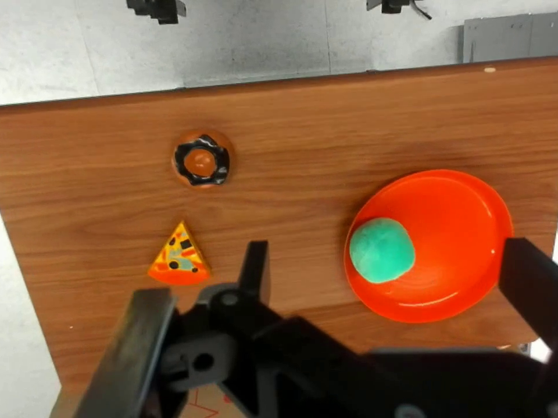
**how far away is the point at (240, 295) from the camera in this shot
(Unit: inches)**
4.6 in

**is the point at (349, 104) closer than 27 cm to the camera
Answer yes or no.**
no

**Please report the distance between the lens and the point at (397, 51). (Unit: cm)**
106.6 cm

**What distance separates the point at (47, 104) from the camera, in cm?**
42.5 cm

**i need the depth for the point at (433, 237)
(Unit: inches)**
18.9 in

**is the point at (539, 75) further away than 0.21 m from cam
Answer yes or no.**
yes

